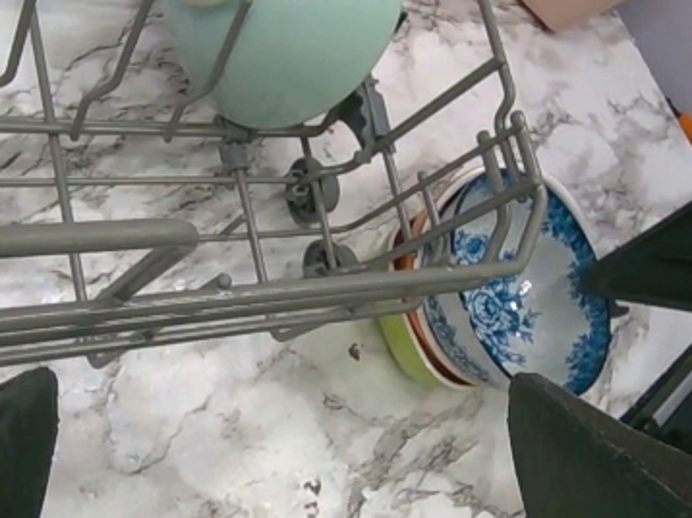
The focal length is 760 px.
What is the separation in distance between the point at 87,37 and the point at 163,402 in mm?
194

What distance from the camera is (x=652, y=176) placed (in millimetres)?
656

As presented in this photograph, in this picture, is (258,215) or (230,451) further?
(258,215)

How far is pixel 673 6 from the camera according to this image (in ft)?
2.36

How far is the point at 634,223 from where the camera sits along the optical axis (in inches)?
24.38

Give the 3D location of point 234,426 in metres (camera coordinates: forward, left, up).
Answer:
(0.369, 0.055, -0.083)

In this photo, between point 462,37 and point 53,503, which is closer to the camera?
point 53,503

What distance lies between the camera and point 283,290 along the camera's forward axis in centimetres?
22.2

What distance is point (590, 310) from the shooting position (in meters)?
0.40

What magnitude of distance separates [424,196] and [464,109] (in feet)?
0.69

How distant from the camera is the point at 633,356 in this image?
1.846 ft

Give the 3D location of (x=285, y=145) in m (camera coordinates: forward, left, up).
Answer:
(0.444, 0.036, 0.065)

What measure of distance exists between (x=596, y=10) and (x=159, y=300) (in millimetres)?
510

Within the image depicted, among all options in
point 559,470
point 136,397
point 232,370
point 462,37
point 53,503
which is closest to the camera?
point 559,470

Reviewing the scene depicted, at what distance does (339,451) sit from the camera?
397 millimetres

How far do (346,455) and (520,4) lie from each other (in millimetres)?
411

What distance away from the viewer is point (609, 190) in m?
0.61

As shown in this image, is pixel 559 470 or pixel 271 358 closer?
pixel 559 470

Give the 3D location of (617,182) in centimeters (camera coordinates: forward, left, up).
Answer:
(62.5, -21.9, 6.1)

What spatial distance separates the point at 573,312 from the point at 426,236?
98 mm

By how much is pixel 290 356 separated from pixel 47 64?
19.3 cm

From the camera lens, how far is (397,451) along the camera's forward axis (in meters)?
0.42

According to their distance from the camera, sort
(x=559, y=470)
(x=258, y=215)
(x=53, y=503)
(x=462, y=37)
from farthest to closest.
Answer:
(x=462, y=37) > (x=258, y=215) > (x=53, y=503) > (x=559, y=470)
